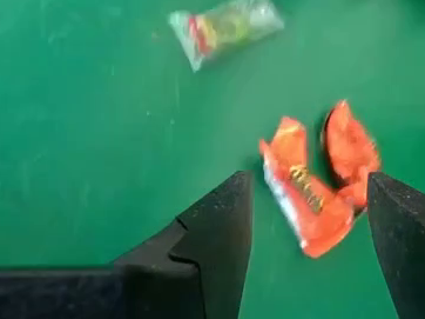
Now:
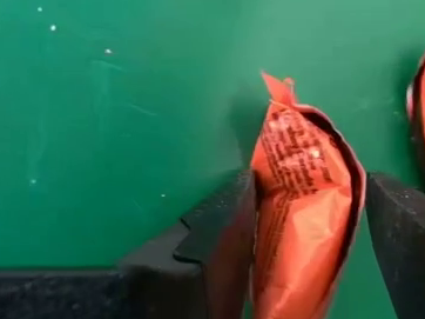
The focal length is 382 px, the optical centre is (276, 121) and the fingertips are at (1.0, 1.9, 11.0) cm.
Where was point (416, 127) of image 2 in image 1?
[325, 152]
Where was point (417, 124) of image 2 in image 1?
[326, 150]
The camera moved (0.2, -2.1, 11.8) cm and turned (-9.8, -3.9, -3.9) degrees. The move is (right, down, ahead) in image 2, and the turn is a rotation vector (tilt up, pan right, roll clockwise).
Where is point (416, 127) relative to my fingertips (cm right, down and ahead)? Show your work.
Match in image 1: (325, 152)
Lens distortion: small
With the camera's turn undone = (325, 152) rotated by (9.8, 3.9, 3.9) degrees = (352, 91)
Shift in x = 352 - 416 = -64 px
Pixels from centre = 352 - 276 = 76 px
Depth = (focal length * move right - pixels from centre * move ahead) / shift = (382 * 0.2 - 76 * 11.8) / (-64) = (76.4 - 896.8) / (-64) = -820.4 / (-64) = 12.8 cm
Right of the camera = (x - centre x) * depth / focal length = (416 - 276) * 12.8 / 382 = 4.7 cm
Down from the camera = (y - centre y) * depth / focal length = (127 - 121) * 12.8 / 382 = 0.2 cm
Offset = (right, down, depth) - fingertips = (4.7, 0.2, 12.8) - (1.0, 1.9, 11.0) = (3.7, -1.7, 1.8) cm
If I closed now, would that point be between the fingertips? no
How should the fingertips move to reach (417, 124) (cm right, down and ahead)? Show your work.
Match in image 1: (326, 150)
Lens distortion: small
With the camera's turn undone = (326, 150) rotated by (9.8, 3.9, 3.9) degrees = (353, 89)
Shift in x = 353 - 417 = -64 px
Pixels from centre = 353 - 276 = 77 px
Depth = (focal length * move right - pixels from centre * move ahead) / shift = (382 * 0.2 - 77 * 11.8) / (-64) = (76.4 - 908.6) / (-64) = -832.2 / (-64) = 13.0 cm
Right of the camera = (x - centre x) * depth / focal length = (417 - 276) * 13.0 / 382 = 4.8 cm
Down from the camera = (y - centre y) * depth / focal length = (124 - 121) * 13.0 / 382 = 0.1 cm
Offset = (right, down, depth) - fingertips = (4.8, 0.1, 13.0) - (1.0, 1.9, 11.0) = (3.8, -1.8, 2.0) cm
If I closed now, would that point be between the fingertips? no
